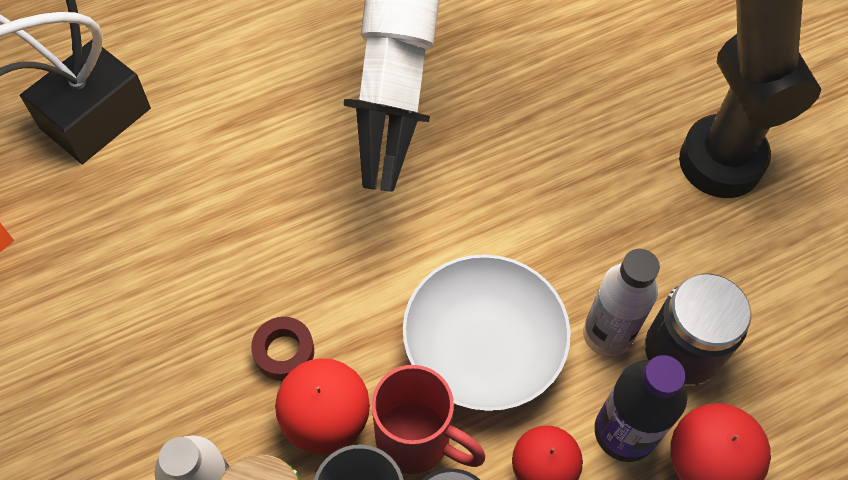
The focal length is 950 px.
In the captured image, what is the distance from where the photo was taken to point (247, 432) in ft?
2.810

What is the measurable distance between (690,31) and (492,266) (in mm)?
397

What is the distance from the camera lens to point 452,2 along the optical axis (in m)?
1.096

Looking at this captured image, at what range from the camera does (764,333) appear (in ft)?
2.982

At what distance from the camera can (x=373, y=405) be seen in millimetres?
771

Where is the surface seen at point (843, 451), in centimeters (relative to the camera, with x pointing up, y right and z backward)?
(-19.1, 37.8, -85.6)

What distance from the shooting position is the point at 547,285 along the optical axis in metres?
0.883

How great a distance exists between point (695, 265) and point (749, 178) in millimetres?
104

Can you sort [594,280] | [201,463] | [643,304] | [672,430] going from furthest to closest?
1. [594,280]
2. [672,430]
3. [643,304]
4. [201,463]

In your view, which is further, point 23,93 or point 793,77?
point 23,93

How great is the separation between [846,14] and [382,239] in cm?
60.7

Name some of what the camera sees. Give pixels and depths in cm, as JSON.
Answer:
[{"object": "mug", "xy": [418, 416], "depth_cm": 86.2}]

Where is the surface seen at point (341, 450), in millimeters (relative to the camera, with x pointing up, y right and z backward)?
(-169, -66, -764)

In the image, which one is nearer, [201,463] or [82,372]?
[201,463]

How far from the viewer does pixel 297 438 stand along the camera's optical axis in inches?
31.54

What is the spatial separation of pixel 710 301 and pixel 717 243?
15.7 centimetres

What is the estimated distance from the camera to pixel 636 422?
2.487 ft

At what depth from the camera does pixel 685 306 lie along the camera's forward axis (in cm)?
81.1
